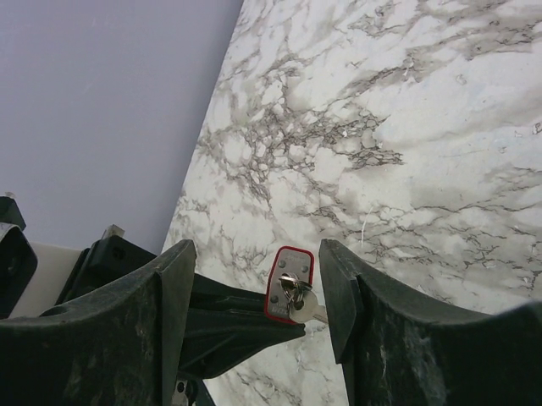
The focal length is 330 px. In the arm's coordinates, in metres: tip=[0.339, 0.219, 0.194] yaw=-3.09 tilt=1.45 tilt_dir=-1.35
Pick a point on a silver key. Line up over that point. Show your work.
Silver key: at (306, 305)
Spot straight below the gripper: (280, 251)
Error right in the image: about 0.009 m
Error up in the image: about -0.025 m
Image right, in the arm's axes = (cos(yaw), sin(yaw)) = (cos(-3.09), sin(-3.09)) = (-0.999, -0.052)
Image up, in the arm's axes = (-sin(yaw), cos(yaw)) = (0.052, -0.999)
Move = error right * image right + error up * image up = 0.009 * (-0.999, -0.052) + (-0.025) * (0.052, -0.999) = (-0.010, 0.025) m
Goal = tip + move = (0.339, 0.219) + (-0.010, 0.025) = (0.329, 0.244) m
Length of the move = sqrt((-0.010)^2 + 0.025^2) = 0.027 m
Already lined up (within 0.02 m)? 0.027 >= 0.02, so no
